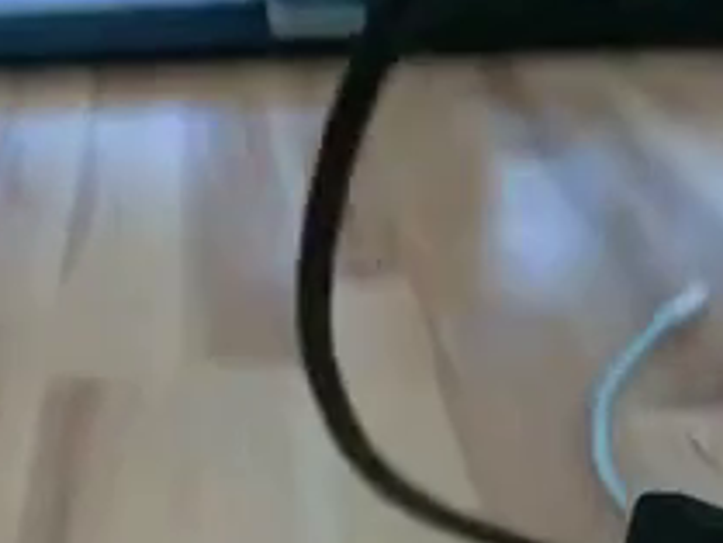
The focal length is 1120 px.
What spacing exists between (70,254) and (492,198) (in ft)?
0.583

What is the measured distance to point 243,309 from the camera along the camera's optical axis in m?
0.403

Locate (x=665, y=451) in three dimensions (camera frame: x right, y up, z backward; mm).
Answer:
(85, -52, -347)

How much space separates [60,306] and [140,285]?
0.032 m

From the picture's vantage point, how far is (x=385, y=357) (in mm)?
381

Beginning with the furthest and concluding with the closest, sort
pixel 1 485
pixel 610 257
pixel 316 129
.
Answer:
1. pixel 316 129
2. pixel 610 257
3. pixel 1 485

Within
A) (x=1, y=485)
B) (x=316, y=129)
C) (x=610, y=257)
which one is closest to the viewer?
(x=1, y=485)

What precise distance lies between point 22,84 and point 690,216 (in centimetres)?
34.3

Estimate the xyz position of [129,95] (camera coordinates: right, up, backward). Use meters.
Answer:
(-0.124, 0.095, -0.592)

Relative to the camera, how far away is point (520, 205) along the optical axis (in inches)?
19.16

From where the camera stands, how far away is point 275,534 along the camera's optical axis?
303 millimetres

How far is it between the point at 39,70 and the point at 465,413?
37.6 cm

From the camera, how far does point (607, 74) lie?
0.632 m

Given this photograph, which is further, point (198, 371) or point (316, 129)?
point (316, 129)

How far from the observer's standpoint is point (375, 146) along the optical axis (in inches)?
21.21

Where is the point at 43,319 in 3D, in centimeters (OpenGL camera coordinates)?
(-11.4, -1.7, -39.0)

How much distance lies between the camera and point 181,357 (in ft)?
1.224

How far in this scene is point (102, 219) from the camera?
46.2cm

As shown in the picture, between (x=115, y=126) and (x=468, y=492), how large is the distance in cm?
30.5

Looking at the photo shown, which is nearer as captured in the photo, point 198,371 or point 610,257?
point 198,371

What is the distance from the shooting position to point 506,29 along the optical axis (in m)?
0.648

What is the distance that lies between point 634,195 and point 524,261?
0.080 meters
